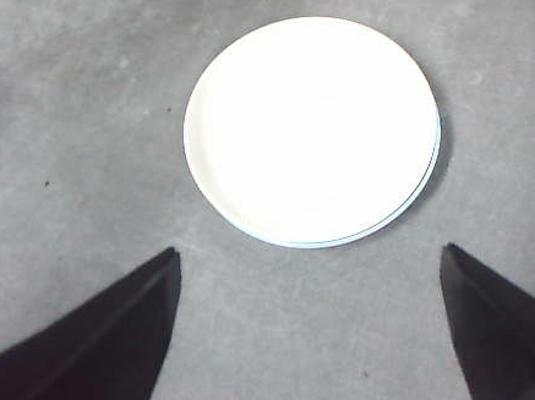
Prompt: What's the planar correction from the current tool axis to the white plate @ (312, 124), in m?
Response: right: 0.002 m and down: 0.094 m

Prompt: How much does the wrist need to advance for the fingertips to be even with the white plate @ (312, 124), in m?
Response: 0.341 m

